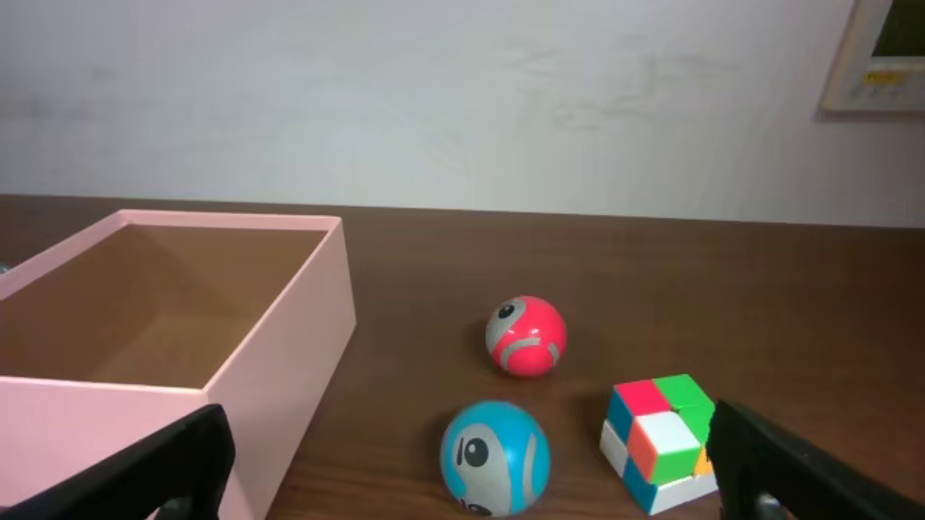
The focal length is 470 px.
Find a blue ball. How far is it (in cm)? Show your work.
Pixel: (495, 457)
Opposite edges: (440, 458), (549, 458)
Span in the image = 549 - 440 = 109 px
Actual span ≈ 5.7 cm
Depth = focal length · actual span / span in the image = 470 · 5.7 / 109 = 24.6 cm
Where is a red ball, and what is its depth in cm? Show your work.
Pixel: (526, 335)
Opposite edges: (485, 330), (567, 342)
Span in the image = √((567 - 485)² + (342 - 330)²) = 83 px
Actual span ≈ 5.9 cm
Depth = focal length · actual span / span in the image = 470 · 5.9 / 83 = 33.4 cm
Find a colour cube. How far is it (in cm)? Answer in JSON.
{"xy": [662, 439], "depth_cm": 24.2}
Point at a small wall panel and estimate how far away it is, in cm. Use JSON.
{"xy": [879, 51], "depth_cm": 48.3}
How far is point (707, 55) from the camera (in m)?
0.52
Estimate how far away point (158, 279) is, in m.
0.40
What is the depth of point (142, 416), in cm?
20.8
